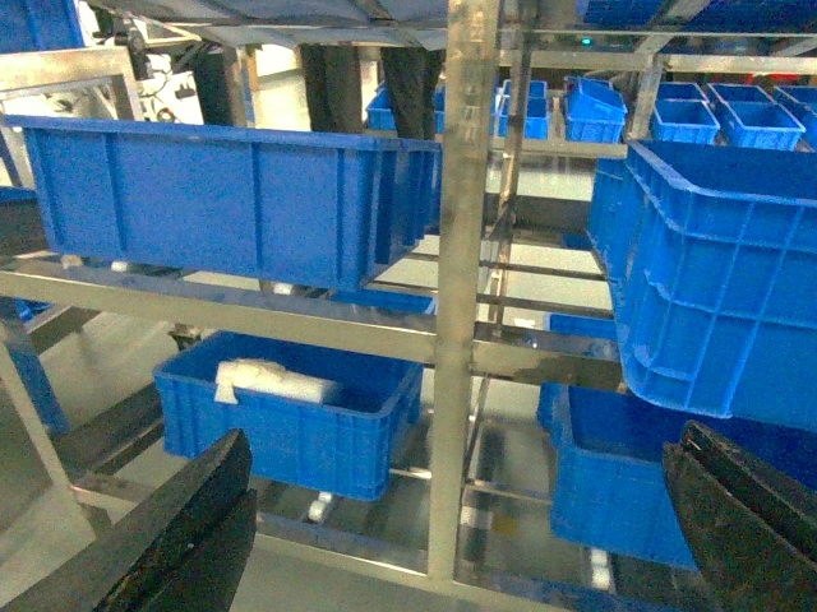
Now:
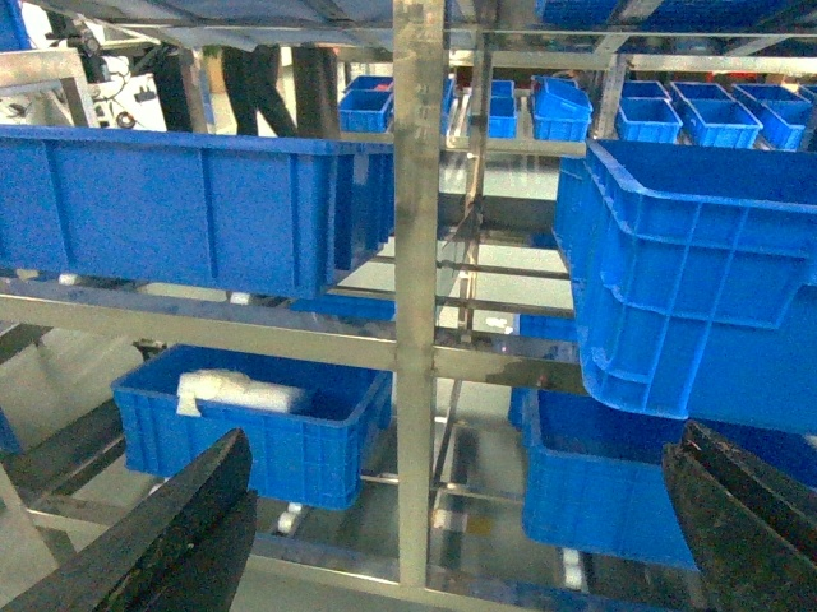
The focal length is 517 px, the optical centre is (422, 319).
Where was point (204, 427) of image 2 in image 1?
[240, 415]
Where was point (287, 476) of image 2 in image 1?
[319, 465]
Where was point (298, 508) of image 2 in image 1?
[328, 497]
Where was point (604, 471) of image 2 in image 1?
[636, 472]
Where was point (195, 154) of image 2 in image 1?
[246, 148]
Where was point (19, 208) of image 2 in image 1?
[78, 197]
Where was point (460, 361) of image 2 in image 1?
[498, 355]
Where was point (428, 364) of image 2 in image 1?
[466, 357]
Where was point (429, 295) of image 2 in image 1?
[471, 289]
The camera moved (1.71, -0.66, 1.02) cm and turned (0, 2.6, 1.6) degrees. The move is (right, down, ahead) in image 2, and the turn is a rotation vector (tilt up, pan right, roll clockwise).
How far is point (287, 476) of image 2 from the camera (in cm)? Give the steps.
Same point in image 1: (319, 465)
Lens distortion: small
Corrected for the turn = (319, 465) rotated by (0, -2.6, -1.6) degrees = (299, 470)
Disparity in x = 299 - 287 = 12 px
Pixels from centre = 299 - 422 = -123 px
Depth = (focal length · move right - pixels from centre · move ahead) / disparity = (517 · 1.71 - (-123) · 1.02) / 12 = (884.07 - (-125.46)) / 12 = 1009.53 / 12 = 84.1 cm
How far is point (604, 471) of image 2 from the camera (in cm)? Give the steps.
Same point in image 1: (636, 472)
Lens distortion: small
Corrected for the turn = (636, 472) rotated by (0, -2.6, -1.6) degrees = (613, 464)
Disparity in x = 613 - 604 = 9 px, too small to triangulate
Estimated depth ≈ 72.6 cm
